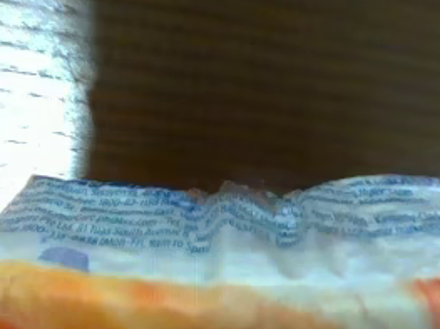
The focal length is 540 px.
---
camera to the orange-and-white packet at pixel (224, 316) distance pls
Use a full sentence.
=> The distance between the lens and the orange-and-white packet at pixel (224, 316) is 6.6 cm.
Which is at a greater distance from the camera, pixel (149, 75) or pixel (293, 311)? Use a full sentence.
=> From the camera's viewpoint, the farther of pixel (149, 75) and pixel (293, 311) is pixel (149, 75).
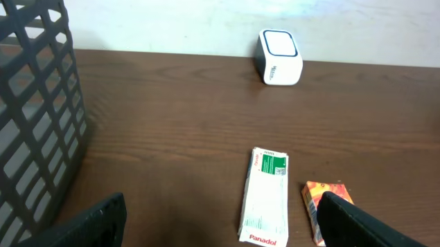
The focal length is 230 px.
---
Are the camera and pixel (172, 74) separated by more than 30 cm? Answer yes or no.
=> yes
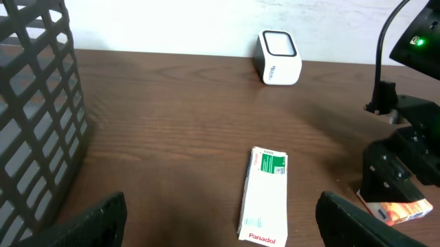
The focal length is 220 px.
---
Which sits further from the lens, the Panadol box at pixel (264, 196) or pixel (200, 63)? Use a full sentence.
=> Of pixel (200, 63) and the Panadol box at pixel (264, 196), the one farther from the camera is pixel (200, 63).
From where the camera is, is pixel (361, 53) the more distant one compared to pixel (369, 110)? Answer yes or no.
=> yes
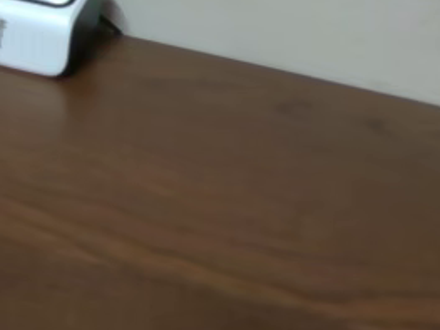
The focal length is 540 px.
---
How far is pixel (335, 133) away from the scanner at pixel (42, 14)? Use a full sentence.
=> Pixel (335, 133) and the scanner at pixel (42, 14) are 28.5 cm apart.
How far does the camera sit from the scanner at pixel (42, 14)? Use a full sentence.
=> The range from the camera to the scanner at pixel (42, 14) is 46.6 cm.
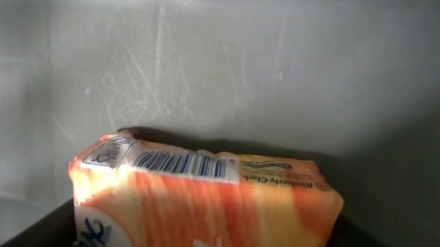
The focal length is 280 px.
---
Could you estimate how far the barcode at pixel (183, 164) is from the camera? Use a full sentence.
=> From the viewpoint of this photo, the barcode at pixel (183, 164) is 7.1 cm away.
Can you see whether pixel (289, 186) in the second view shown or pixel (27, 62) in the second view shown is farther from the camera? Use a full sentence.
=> As for pixel (289, 186) in the second view shown and pixel (27, 62) in the second view shown, the farther away is pixel (289, 186) in the second view shown.
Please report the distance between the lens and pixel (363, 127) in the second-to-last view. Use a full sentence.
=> The depth at pixel (363, 127) in the second-to-last view is 52.1 cm.
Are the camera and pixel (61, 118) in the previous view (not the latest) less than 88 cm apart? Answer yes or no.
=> yes
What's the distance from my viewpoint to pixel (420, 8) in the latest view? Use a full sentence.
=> Looking through the camera, pixel (420, 8) in the latest view is about 8.3 cm away.
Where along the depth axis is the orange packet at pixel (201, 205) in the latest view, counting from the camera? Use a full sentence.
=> The estimated depth of the orange packet at pixel (201, 205) in the latest view from the camera is 6.6 cm.
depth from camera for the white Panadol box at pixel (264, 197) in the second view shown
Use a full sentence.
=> The picture puts the white Panadol box at pixel (264, 197) in the second view shown at a depth of 27.6 cm.
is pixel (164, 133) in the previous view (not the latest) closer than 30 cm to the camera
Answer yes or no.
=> no
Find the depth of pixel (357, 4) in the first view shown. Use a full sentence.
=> The depth of pixel (357, 4) in the first view shown is 8.6 cm.
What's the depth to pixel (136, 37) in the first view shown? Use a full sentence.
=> From the look of it, pixel (136, 37) in the first view shown is 8.9 cm from the camera.
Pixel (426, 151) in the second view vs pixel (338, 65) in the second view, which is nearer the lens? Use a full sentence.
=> Comparing pixel (426, 151) in the second view and pixel (338, 65) in the second view, the smaller distance from the camera belongs to pixel (426, 151) in the second view.
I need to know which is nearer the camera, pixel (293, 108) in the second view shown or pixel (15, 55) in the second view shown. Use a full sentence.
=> Pixel (293, 108) in the second view shown and pixel (15, 55) in the second view shown differ in depth, and the closer of them is pixel (15, 55) in the second view shown.
